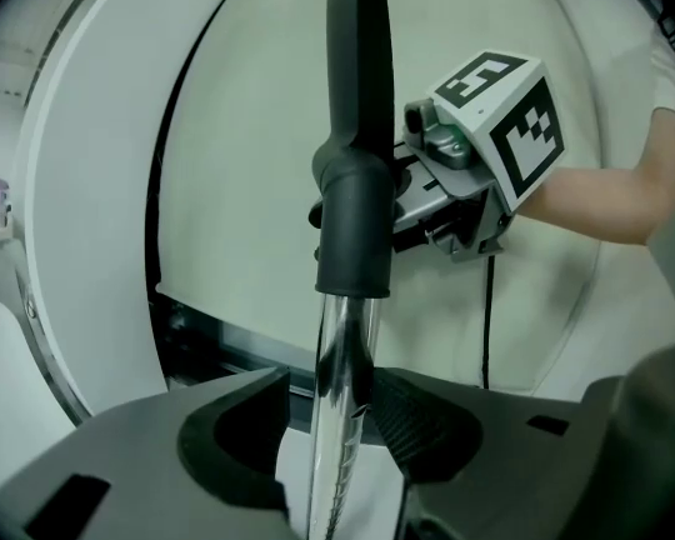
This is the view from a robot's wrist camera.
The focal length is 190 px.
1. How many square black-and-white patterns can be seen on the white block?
Two square patterns can be seen on it.
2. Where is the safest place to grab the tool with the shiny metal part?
By its black handle
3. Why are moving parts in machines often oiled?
Oil reduces friction and wear between the parts.
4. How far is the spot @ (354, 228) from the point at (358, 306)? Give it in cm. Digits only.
4.0
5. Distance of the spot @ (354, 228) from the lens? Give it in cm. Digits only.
9.0
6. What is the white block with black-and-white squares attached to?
It is attached to a grey gripper device.
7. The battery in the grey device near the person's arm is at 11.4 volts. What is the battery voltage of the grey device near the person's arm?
11.4 volts
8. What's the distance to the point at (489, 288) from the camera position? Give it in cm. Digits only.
20.6
